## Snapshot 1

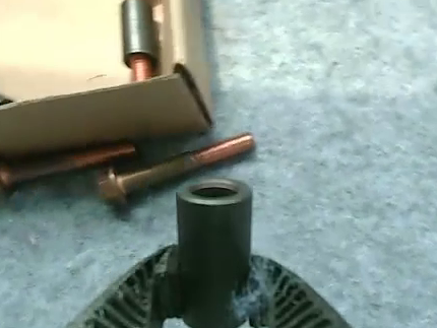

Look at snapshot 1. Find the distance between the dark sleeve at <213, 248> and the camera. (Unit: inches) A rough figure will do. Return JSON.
{"result_in": 4}
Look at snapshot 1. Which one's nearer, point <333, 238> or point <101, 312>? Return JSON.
{"result": "point <101, 312>"}
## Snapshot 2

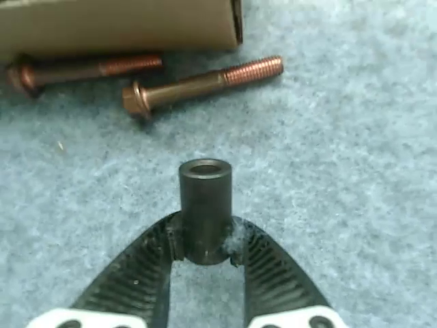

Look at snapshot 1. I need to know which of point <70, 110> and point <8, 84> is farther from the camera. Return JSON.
{"result": "point <8, 84>"}
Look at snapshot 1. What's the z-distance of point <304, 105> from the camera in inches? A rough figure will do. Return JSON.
{"result_in": 9}
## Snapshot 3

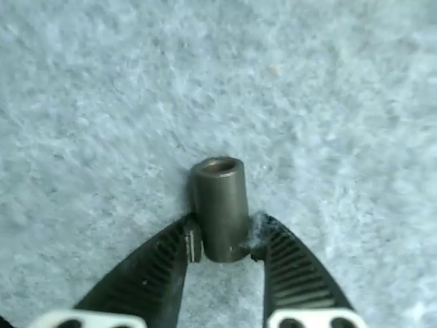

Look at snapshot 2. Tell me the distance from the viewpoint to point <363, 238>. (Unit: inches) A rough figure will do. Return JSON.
{"result_in": 5}
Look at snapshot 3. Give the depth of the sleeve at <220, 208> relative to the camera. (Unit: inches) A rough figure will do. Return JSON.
{"result_in": 4}
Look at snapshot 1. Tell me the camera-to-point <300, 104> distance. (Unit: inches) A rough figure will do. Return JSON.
{"result_in": 9}
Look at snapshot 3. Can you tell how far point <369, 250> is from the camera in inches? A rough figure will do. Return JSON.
{"result_in": 5}
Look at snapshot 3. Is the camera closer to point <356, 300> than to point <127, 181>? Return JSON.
{"result": false}
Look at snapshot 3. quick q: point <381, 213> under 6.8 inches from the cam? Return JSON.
{"result": true}
